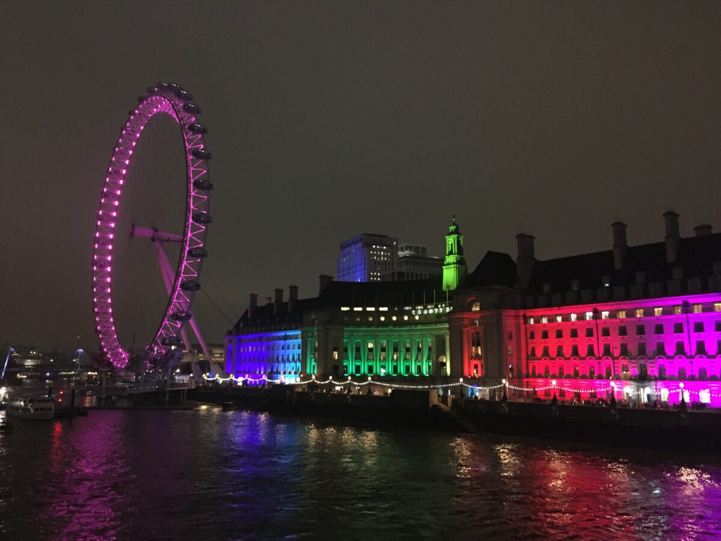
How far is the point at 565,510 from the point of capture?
3550cm

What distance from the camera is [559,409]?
66750mm

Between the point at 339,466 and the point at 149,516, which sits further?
the point at 339,466

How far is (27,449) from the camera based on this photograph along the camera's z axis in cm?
5941

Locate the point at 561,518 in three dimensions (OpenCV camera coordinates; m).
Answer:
(10.82, 13.35, 34.00)

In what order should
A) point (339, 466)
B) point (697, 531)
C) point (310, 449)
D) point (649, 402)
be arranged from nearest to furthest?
point (697, 531) → point (339, 466) → point (310, 449) → point (649, 402)

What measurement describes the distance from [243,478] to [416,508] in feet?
48.1

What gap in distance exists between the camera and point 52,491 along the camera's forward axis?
1598 inches

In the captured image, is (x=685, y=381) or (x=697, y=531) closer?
(x=697, y=531)

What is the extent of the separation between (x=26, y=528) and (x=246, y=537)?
11.7 meters

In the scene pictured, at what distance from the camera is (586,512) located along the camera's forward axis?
35.0m

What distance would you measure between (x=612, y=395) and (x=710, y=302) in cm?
2428

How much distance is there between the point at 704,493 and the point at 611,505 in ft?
26.1

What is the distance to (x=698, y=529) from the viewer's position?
31938 mm

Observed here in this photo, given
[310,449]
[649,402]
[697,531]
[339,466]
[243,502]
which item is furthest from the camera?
[649,402]

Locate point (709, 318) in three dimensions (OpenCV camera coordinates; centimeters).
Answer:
(4337, 593, 7838)

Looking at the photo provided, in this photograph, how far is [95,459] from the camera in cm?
5325

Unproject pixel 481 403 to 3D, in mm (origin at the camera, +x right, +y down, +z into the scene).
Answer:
(14573, 16020, 76000)

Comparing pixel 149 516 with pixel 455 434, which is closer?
pixel 149 516

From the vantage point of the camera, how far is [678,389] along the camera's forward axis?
7831 centimetres

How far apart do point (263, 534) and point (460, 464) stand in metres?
22.9

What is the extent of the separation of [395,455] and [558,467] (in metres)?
13.9

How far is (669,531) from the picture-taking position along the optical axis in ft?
104
